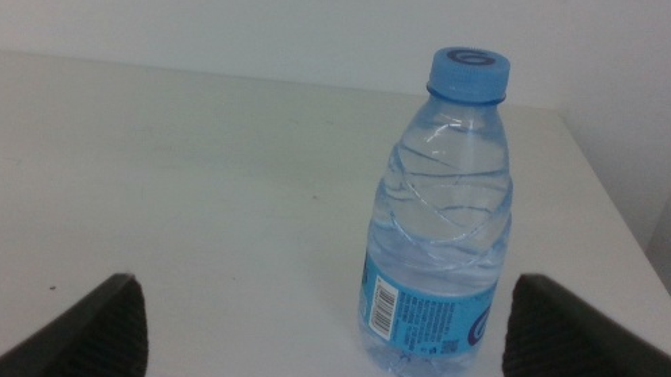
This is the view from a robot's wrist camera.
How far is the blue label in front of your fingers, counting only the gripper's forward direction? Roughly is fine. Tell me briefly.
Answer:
Around 135 mm to go.
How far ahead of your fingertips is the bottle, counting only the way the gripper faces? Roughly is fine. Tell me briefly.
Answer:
Still 135 mm.
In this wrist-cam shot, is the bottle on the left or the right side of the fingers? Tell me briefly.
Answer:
Confirmed: right.
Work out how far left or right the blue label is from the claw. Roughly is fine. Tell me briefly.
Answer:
Probably 54 mm right.
